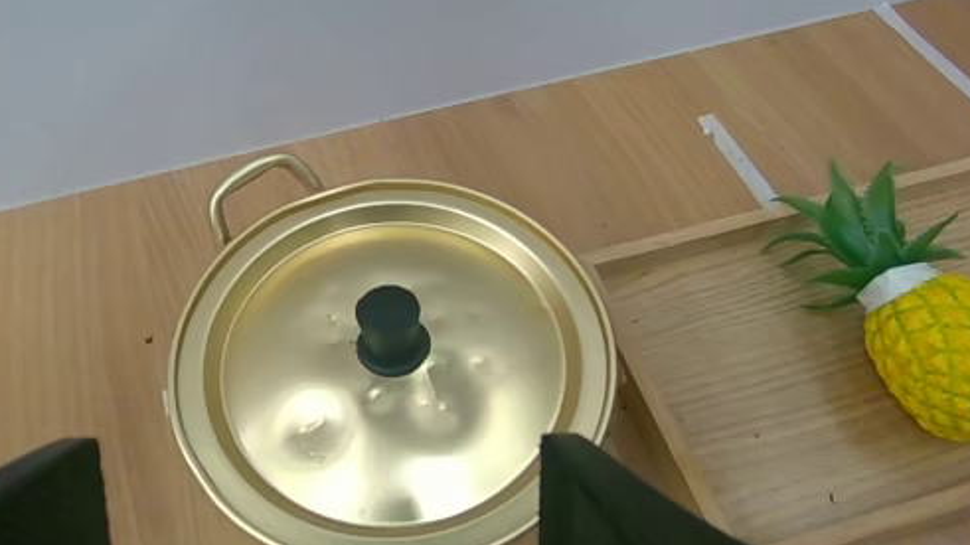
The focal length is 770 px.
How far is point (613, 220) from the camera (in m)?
0.425
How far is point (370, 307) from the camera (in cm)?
27.8
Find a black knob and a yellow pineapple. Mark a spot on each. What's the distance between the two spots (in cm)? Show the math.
Black knob: at (390, 328), depth ≈ 27.3 cm
Yellow pineapple: at (933, 336), depth ≈ 30.8 cm
Difference across the image ≈ 21.8 cm
Depth difference = 30.8 − 27.3 = 3.5 cm
Distance = √(difference across the image² + depth difference²) = √(21.8² + 3.5²) = 22.1 cm
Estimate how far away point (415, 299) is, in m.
0.279
